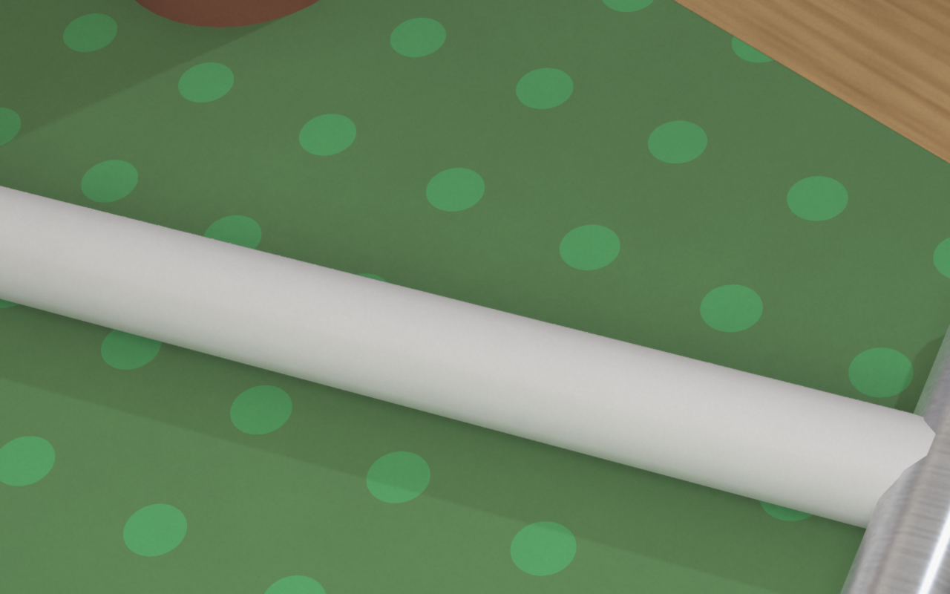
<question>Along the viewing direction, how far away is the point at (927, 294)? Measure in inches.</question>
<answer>It's about 24.1 inches away.</answer>
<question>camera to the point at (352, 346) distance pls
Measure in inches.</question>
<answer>23.4 inches or so.</answer>
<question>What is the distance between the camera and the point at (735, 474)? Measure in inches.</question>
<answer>The camera is 22.3 inches from the point at (735, 474).</answer>
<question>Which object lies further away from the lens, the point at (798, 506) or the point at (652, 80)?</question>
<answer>That would be the point at (652, 80).</answer>
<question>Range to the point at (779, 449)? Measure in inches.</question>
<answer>Looks like 22.1 inches.</answer>
